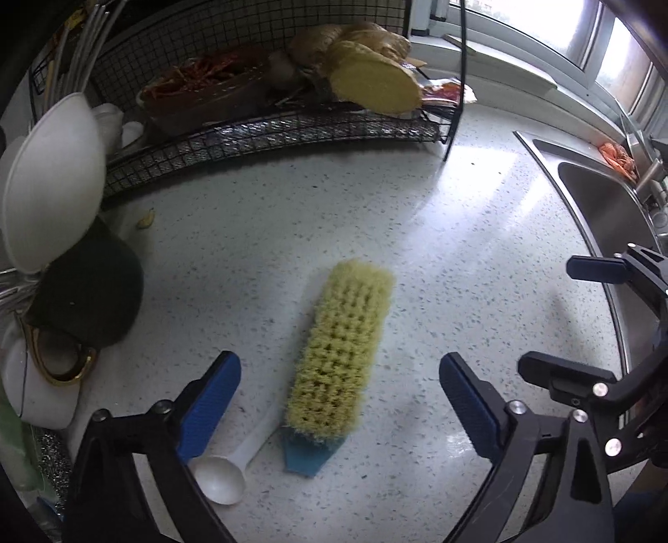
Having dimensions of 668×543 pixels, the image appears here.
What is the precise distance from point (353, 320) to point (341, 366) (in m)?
0.022

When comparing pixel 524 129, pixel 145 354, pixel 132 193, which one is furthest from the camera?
pixel 524 129

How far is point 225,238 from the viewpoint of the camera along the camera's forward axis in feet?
0.465

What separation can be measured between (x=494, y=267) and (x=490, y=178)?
90 mm

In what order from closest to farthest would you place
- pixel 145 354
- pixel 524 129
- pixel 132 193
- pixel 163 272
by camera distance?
pixel 145 354 → pixel 163 272 → pixel 132 193 → pixel 524 129

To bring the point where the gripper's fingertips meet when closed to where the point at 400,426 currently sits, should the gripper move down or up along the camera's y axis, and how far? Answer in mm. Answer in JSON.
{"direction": "down", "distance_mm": 33}

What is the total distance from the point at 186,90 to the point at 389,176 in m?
0.177

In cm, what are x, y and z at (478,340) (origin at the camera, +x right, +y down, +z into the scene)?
(7.5, 3.2, 11.8)

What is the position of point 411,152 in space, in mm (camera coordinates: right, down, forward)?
(58, -103, 177)

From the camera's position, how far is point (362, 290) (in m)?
0.119

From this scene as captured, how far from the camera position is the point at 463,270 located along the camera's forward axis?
5.31 inches

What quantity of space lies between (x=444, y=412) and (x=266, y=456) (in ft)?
0.289

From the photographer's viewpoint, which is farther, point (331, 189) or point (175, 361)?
point (331, 189)

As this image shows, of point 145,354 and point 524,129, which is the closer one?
point 145,354

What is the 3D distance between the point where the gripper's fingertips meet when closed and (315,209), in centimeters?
8.2

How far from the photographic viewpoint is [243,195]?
0.511ft

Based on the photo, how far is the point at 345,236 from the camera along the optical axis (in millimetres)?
143

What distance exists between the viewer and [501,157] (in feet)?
0.603

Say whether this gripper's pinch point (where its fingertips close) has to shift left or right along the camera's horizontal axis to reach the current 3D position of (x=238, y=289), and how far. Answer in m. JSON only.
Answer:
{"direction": "left", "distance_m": 0.054}

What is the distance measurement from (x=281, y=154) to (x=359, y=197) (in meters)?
0.074

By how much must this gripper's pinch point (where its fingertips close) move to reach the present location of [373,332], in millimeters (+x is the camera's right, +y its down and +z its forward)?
(15, -12, -19)

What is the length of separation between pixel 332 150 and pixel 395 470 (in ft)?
0.685

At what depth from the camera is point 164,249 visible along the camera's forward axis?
13.9cm

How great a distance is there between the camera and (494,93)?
208 millimetres

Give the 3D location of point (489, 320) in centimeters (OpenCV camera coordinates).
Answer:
(8.5, 2.2, 12.3)

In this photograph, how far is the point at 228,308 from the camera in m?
0.124

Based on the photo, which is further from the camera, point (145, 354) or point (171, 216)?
point (171, 216)
